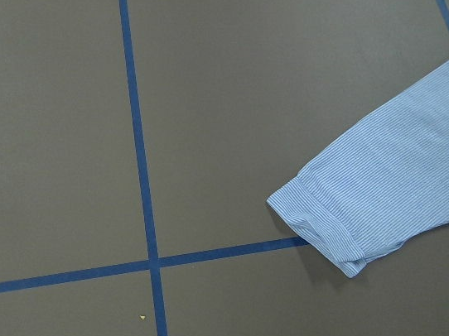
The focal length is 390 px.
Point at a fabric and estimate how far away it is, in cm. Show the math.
Position in the image: (383, 184)
Edges: (360, 121), (432, 227)
Apparent size = √((432 - 360)² + (227 - 121)²) = 128 px
Actual size ≈ 13.6 cm
Distance from the camera = focal length · actual size / apparent size = 390 · 13.6 / 128 = 41.4 cm
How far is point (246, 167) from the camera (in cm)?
42.5
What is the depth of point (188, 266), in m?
0.396
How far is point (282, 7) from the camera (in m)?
0.479
